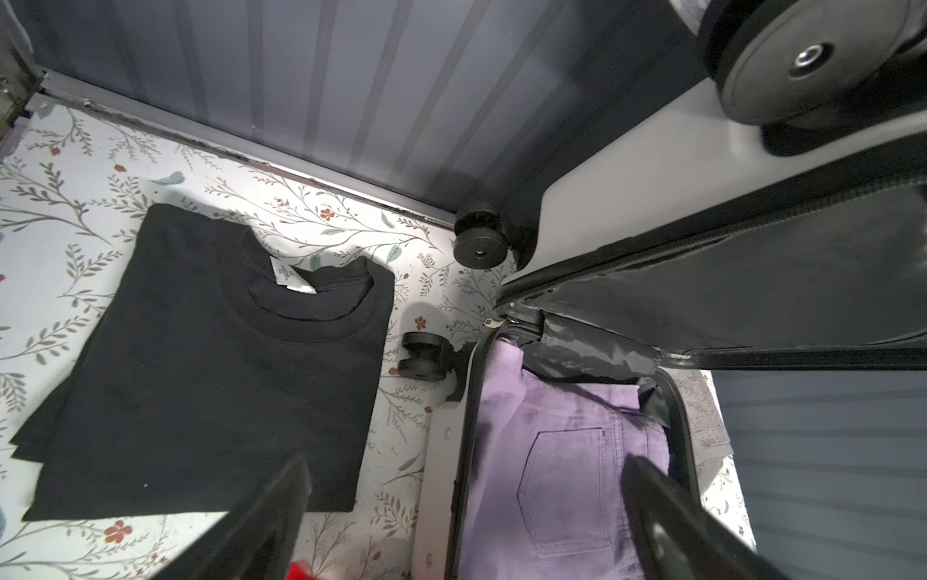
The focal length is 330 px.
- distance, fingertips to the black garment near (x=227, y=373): 292 millimetres
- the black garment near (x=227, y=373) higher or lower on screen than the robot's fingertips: higher
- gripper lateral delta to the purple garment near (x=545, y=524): right by 96 millimetres
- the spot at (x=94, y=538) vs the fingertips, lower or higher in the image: lower
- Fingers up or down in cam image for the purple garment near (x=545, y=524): down
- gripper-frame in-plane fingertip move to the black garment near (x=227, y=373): left by 211 millimetres, then down by 106 millimetres
